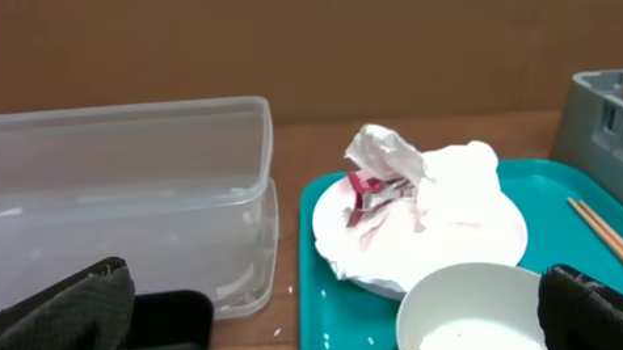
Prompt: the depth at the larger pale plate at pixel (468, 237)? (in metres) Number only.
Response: 0.379

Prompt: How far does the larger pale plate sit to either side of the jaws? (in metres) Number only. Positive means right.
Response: +0.116

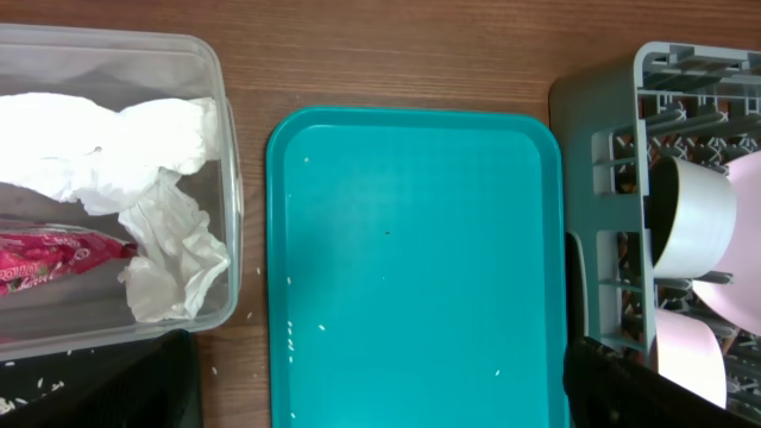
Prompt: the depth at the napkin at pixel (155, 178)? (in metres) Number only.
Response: 0.295

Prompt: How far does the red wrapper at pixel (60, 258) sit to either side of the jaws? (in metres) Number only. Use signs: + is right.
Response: -0.205

